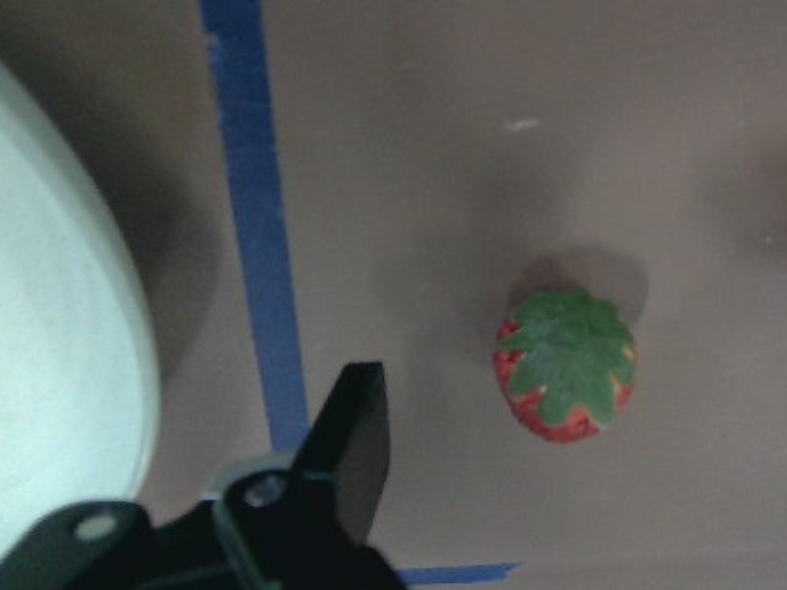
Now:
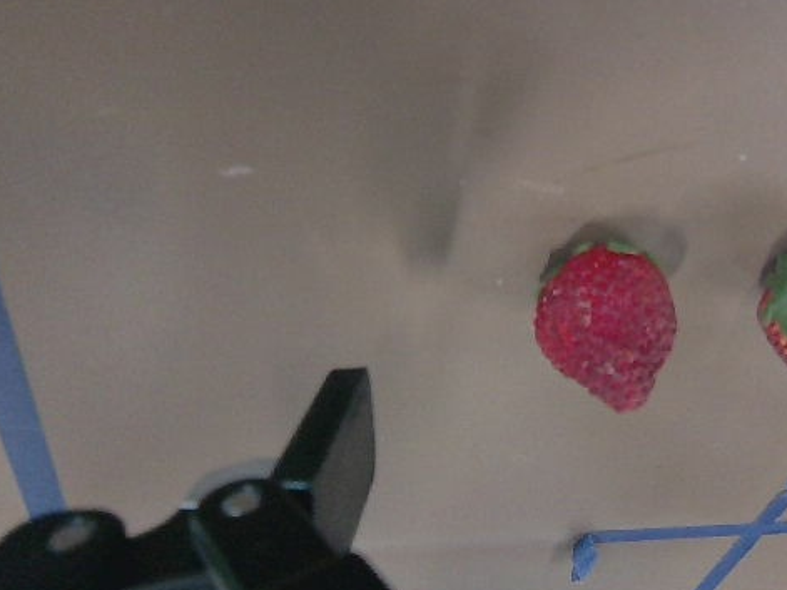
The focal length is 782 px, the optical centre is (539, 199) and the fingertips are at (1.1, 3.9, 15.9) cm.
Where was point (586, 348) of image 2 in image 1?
out of view
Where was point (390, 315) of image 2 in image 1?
[654, 283]
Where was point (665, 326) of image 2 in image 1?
out of view
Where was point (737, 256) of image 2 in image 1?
out of view
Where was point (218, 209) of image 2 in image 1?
[500, 170]
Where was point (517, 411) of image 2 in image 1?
[773, 392]
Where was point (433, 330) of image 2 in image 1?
[696, 298]
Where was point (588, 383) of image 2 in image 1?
out of view
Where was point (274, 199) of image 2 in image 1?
[556, 156]
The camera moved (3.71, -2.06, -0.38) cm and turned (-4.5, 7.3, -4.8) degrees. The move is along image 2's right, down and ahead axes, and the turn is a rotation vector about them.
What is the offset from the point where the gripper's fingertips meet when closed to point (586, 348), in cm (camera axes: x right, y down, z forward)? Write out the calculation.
In image 1: out of view, so can't triangulate
Estimated depth ≈ 16.2 cm
Right of the camera = (x − centre x) × depth / focal length = (586 − 539) × 16.2 / 782 = 1.0 cm
Down from the camera = (y − centre y) × depth / focal length = (348 − 199) × 16.2 / 782 = 3.1 cm
Offset = (right, down, depth) − fingertips = (1.0, 3.1, 16.2) − (1.1, 3.9, 15.9) = (-0.1, -0.8, 0.3) cm
Between the fingers? yes
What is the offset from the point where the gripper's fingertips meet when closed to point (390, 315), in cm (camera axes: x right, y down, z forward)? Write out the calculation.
In image 1: (654, 283)
Lens distortion: small
Without the rotation = (654, 283) rotated by (4.5, -7.3, 4.8) degrees = (549, 226)
Parallax in x = 549 − 390 = 159 px
Pixels from centre = 549 − 539 = 10 px
Depth = (focal length × move right − pixels from centre × move ahead) / parallax = (782 × 3.71 − 10 × (-0.38)) / 159 = (2901.22 − (-3.8)) / 159 = 2905.02 / 159 = 18.3 cm
Right of the camera = (x − centre x) × depth / focal length = (390 − 539) × 18.3 / 782 = -3.5 cm
Down from the camera = (y − centre y) × depth / focal length = (315 − 199) × 18.3 / 782 = 2.7 cm
Offset = (right, down, depth) − fingertips = (-3.5, 2.7, 18.3) − (1.1, 3.9, 15.9) = (-4.6, -1.2, 2.4) cm
Between the fingers? no
